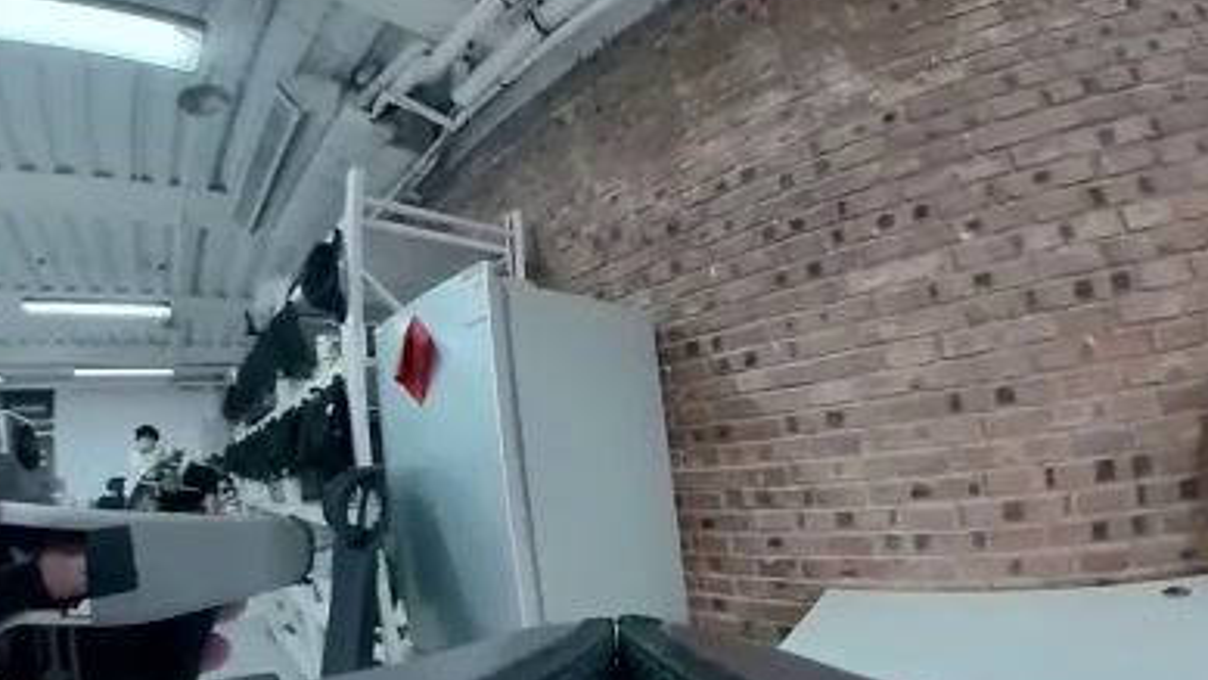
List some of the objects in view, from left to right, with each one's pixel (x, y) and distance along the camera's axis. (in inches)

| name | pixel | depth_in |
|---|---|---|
| white metal rack | [392, 249] | 53.9 |
| white shelf unit | [392, 253] | 54.4 |

